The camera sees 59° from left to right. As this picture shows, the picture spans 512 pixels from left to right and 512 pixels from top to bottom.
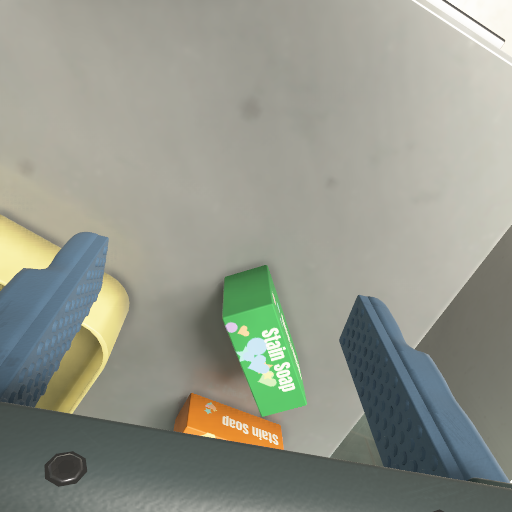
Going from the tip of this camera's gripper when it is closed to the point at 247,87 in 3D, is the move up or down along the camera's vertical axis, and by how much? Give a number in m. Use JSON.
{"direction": "up", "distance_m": 0.121}

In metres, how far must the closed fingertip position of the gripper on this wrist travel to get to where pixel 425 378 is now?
0.066

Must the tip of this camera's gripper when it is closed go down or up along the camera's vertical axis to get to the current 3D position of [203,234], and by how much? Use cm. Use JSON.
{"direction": "up", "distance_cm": 2.8}

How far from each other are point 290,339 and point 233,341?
0.219 ft

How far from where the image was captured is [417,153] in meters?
0.312

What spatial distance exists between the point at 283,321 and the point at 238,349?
0.153 feet

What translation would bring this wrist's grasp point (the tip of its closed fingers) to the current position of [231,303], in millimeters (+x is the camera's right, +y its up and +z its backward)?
(-8, -20, -152)

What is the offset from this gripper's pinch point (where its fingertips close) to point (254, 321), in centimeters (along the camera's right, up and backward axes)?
(0.7, -3.1, -14.1)

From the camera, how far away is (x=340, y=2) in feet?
0.893

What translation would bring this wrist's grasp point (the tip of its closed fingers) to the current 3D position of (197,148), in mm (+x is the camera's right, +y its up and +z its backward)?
(-31, 85, -153)

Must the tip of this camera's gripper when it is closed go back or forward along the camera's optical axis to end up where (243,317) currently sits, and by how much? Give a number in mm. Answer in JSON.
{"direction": "forward", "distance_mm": 139}

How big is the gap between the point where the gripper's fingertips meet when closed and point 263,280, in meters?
0.168

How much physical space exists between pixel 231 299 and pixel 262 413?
8.8 cm

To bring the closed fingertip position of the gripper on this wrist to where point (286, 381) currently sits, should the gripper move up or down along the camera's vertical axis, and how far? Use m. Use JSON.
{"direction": "down", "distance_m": 0.076}

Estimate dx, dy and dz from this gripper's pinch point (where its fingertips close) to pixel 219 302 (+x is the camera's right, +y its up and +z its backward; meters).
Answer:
(-0.021, -0.025, -0.203)

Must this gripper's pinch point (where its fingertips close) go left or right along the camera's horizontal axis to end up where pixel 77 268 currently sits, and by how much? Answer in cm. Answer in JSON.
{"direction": "left", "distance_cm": 3.9}

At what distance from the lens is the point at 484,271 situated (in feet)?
2.018

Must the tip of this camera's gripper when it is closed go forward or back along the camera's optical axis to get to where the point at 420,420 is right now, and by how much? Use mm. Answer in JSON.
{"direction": "back", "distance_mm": 50}

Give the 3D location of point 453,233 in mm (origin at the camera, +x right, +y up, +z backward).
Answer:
(149, 17, -338)

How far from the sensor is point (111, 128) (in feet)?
0.975
